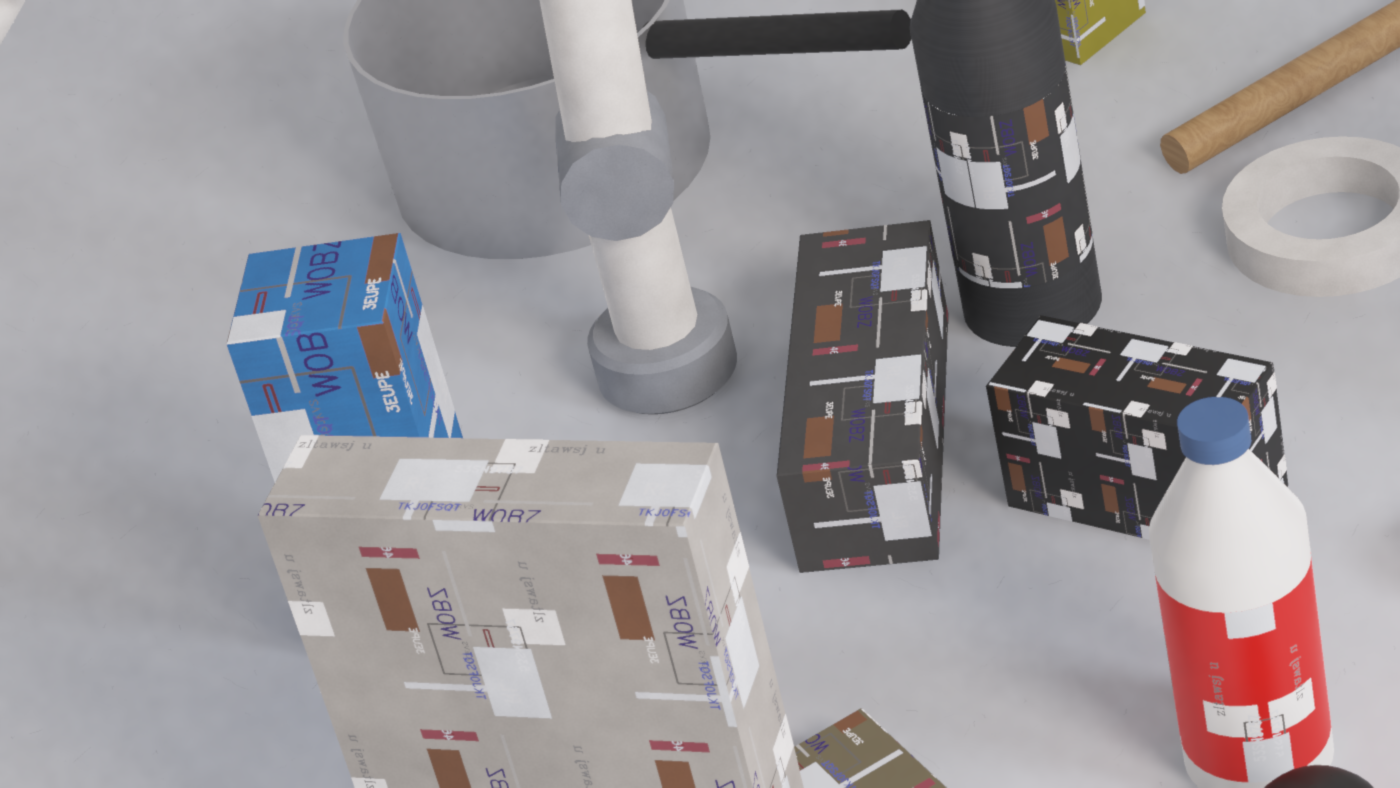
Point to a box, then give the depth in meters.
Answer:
(865, 399), 1.758 meters

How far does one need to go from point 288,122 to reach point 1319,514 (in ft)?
2.55

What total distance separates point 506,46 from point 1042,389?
0.58m

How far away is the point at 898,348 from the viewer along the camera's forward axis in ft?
5.86

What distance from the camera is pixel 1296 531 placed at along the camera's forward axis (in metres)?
1.50

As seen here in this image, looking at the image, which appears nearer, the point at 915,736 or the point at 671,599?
the point at 671,599

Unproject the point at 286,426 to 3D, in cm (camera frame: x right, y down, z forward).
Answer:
(-20.0, 1.6, 168.9)

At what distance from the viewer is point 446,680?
146.8 cm

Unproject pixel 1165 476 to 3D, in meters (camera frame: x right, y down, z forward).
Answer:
(0.226, 0.040, 1.697)

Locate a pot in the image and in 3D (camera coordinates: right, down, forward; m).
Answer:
(506, 140), at (-0.110, -0.144, 1.980)

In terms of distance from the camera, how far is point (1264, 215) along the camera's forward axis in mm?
1914

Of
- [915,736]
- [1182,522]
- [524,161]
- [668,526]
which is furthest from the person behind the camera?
[524,161]

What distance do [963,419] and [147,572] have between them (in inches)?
17.46

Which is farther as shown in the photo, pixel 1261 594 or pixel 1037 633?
pixel 1037 633

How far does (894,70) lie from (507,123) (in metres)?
0.27

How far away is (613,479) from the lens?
1404 millimetres

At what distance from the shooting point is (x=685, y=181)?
80.92 inches

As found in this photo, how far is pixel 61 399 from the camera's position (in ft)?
6.61

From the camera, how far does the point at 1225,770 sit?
1.57 metres
